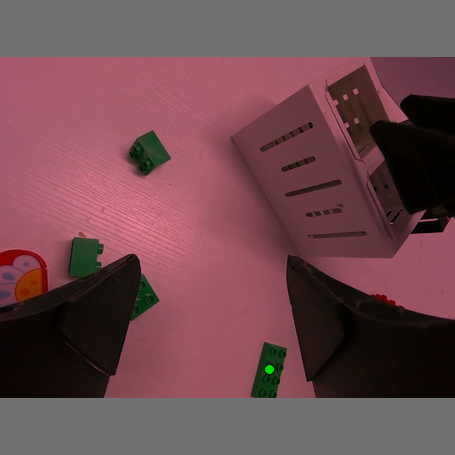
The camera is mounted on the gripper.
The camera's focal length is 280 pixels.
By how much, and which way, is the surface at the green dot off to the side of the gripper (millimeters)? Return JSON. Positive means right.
{"right_mm": 63}
